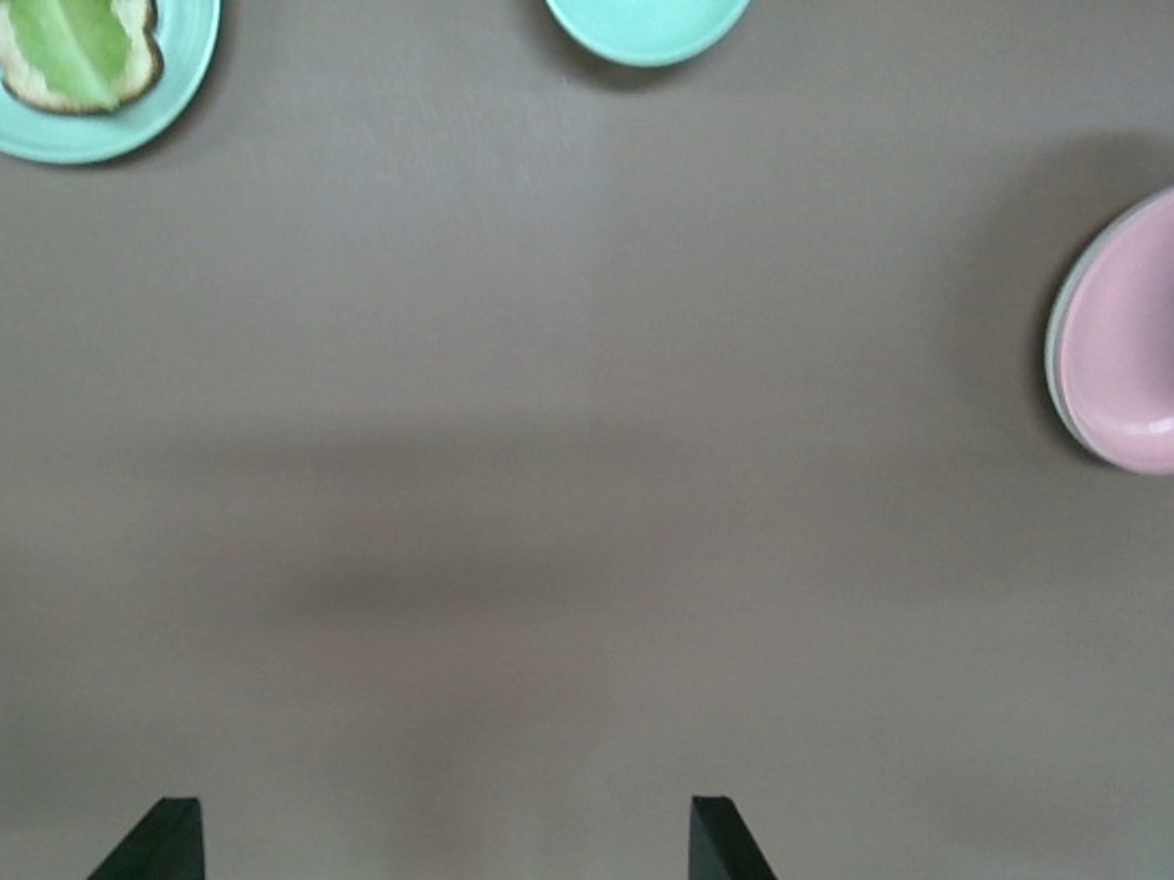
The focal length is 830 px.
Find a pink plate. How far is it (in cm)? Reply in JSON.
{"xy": [1123, 335], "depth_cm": 58.4}
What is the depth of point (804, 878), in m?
0.71
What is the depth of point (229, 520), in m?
0.58
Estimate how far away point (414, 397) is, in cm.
56.5
